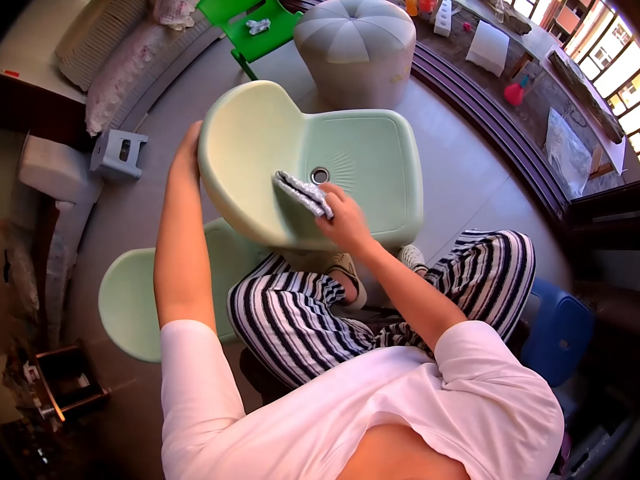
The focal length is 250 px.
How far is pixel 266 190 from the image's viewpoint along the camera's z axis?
421mm

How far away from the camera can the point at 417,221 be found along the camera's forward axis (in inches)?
19.96

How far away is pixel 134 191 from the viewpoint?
1118mm

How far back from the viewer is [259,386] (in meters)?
0.455

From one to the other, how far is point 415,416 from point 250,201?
368mm

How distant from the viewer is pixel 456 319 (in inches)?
12.53

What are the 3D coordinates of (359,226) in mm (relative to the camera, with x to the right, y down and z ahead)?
(67, -22, 414)

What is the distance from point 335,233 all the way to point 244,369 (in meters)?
0.333

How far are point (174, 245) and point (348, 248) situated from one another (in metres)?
0.274

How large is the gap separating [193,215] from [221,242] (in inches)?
12.47

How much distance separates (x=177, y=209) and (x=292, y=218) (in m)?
0.271

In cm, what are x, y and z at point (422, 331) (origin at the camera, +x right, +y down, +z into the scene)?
(16.5, 14.5, 35.1)

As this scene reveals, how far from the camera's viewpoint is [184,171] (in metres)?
0.304

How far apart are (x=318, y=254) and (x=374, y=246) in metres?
0.426

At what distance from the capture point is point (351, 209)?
0.416 m

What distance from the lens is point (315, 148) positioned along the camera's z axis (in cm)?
55.8

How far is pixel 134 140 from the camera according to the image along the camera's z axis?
972 millimetres

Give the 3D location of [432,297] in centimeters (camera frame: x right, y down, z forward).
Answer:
(17.6, 8.9, 35.0)
